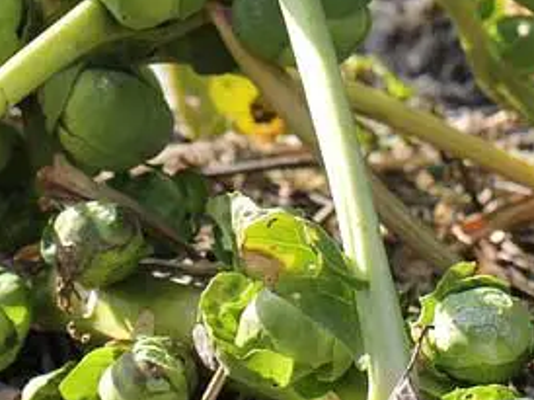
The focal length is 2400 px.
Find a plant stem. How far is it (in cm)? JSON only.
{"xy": [340, 168], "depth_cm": 70.1}
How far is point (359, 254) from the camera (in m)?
0.679
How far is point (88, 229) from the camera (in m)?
0.768
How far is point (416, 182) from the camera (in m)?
1.020
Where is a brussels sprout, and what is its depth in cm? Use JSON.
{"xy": [478, 328], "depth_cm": 66.6}
